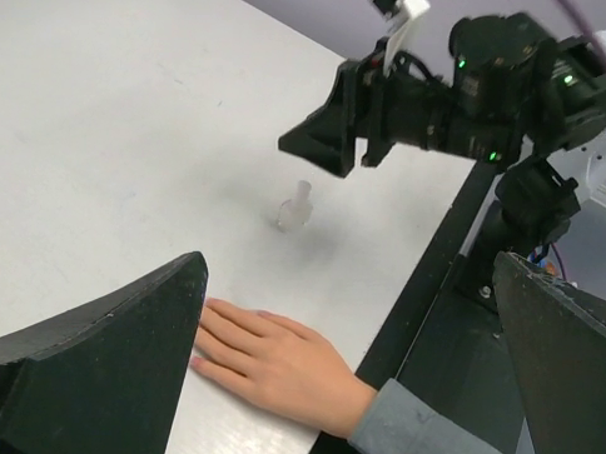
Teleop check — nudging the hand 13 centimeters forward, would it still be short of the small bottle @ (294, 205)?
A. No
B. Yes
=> B. Yes
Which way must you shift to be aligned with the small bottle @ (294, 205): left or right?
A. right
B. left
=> B. left
